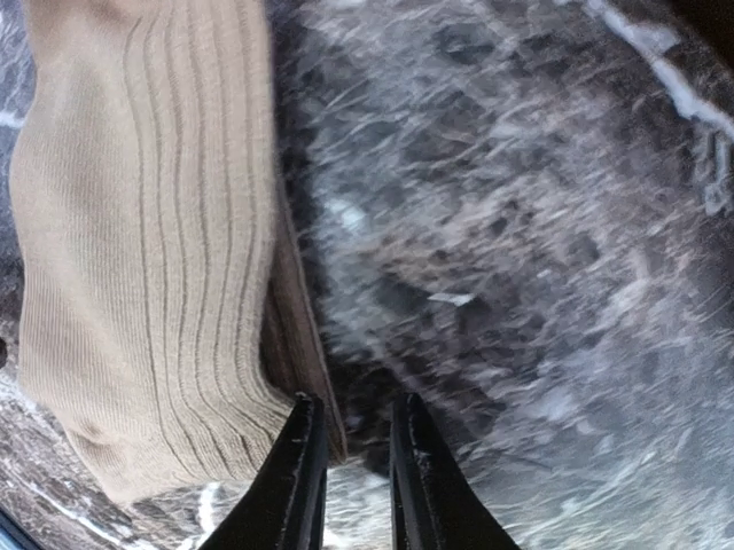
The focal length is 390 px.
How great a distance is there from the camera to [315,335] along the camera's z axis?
3.53 inches

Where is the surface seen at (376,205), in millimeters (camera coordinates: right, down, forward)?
(4, -15, 82)

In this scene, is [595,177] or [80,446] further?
[80,446]

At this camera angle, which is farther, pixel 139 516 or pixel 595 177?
pixel 139 516

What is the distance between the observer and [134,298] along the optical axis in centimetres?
8.3

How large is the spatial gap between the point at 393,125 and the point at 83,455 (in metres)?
0.14

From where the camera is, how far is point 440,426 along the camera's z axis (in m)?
0.09

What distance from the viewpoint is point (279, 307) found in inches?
3.39

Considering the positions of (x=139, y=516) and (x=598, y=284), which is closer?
(x=598, y=284)

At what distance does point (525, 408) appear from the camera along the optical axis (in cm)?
8.8

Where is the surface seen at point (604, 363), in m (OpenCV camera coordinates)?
(0.062, 0.022, 0.083)

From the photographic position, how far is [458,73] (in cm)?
7.4

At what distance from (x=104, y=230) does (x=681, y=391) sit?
0.518 ft

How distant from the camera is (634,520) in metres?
0.09

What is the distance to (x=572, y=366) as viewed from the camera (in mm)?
84

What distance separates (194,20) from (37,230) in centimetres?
7.0

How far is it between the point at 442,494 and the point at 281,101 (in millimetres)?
81

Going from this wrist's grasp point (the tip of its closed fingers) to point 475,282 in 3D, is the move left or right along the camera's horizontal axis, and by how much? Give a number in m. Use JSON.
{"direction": "right", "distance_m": 0.025}

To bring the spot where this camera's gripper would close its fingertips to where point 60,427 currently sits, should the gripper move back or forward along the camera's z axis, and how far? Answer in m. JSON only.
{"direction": "forward", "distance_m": 0.034}

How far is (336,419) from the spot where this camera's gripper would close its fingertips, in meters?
0.02

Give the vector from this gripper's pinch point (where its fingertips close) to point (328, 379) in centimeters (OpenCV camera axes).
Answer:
(-0.8, -0.5, 1.2)

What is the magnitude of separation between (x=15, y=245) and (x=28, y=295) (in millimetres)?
29

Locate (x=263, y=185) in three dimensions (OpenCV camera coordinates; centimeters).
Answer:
(-1.9, -1.9, 7.9)

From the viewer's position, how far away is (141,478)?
0.10 meters

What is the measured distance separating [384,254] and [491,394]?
4.3cm
